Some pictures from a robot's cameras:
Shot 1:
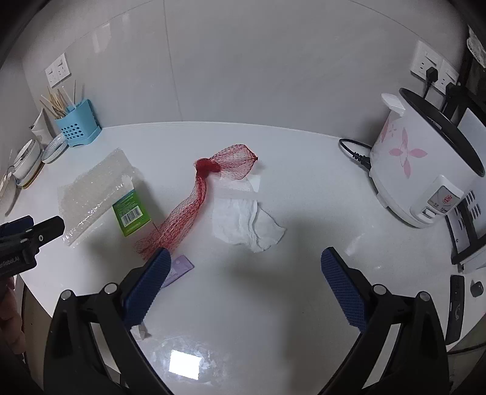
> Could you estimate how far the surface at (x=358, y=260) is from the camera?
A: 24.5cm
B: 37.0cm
A
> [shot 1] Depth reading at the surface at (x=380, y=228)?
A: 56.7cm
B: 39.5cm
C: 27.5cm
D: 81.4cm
C
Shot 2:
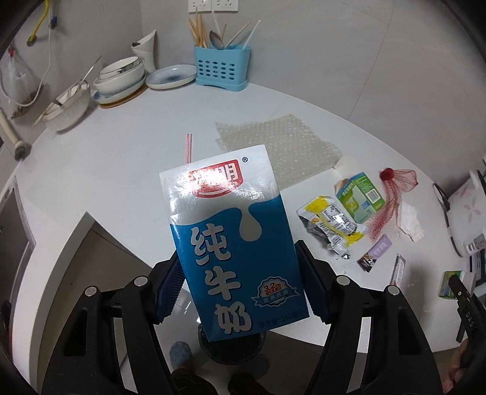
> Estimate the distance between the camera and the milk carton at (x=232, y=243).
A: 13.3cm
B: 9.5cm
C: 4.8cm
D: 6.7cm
B
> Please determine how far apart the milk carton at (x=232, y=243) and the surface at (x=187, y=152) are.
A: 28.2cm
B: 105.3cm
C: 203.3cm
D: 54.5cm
A
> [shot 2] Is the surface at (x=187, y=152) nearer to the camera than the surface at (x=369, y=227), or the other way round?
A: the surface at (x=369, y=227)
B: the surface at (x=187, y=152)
A
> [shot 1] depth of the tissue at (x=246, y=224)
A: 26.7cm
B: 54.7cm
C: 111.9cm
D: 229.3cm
A
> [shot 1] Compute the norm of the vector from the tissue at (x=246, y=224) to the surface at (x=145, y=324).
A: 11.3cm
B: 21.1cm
B
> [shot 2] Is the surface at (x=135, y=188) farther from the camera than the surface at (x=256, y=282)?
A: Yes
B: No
A
